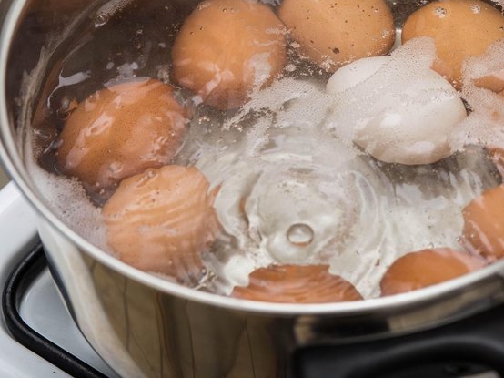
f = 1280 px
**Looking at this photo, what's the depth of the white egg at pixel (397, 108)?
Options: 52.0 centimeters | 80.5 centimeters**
52.0 centimeters

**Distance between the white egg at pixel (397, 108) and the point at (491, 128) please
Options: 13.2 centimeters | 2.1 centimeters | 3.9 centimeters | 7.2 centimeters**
3.9 centimeters

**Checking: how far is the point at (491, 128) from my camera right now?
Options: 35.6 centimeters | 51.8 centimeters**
51.8 centimeters

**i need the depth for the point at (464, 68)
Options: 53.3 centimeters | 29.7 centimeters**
53.3 centimeters

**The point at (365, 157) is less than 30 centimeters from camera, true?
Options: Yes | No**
No

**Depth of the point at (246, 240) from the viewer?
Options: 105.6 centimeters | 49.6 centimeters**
49.6 centimeters

